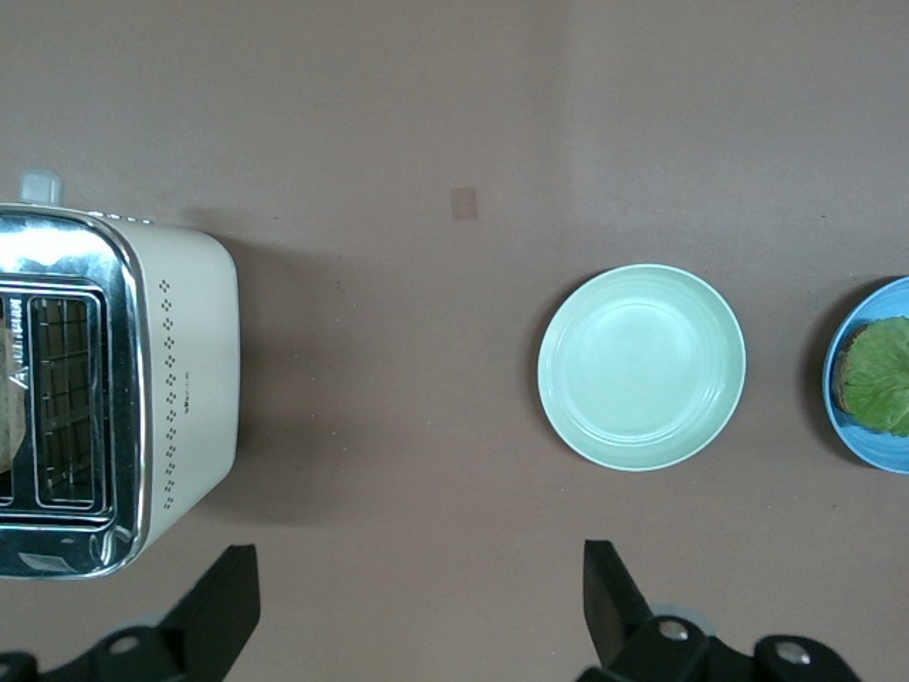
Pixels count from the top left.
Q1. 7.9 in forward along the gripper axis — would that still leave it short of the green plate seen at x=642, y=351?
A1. yes

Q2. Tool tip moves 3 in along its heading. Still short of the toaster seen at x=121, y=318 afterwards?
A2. yes

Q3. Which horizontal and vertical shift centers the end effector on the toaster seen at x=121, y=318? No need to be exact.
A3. left by 8 in / up by 3 in

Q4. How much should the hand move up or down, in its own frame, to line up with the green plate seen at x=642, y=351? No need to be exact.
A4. up by 1 in

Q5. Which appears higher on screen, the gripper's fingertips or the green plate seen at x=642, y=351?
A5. the green plate seen at x=642, y=351

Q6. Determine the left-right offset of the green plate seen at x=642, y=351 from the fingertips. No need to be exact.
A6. right by 7 in

